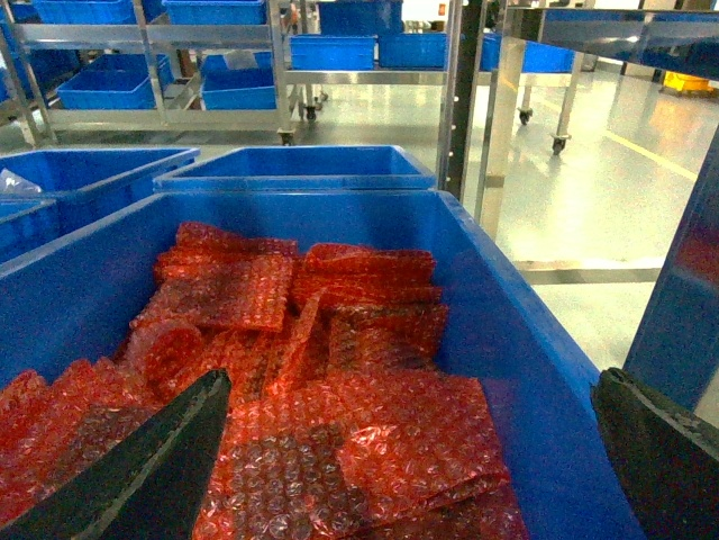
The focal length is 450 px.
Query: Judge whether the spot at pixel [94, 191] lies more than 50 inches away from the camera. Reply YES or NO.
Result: NO
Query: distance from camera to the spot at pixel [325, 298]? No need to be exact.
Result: 17 inches
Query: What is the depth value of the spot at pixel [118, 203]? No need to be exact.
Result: 25 inches
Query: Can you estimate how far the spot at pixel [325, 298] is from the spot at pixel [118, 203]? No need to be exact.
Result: 16 inches
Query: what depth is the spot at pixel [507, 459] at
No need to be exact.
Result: 10 inches
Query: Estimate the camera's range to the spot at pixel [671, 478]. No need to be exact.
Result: 3 inches
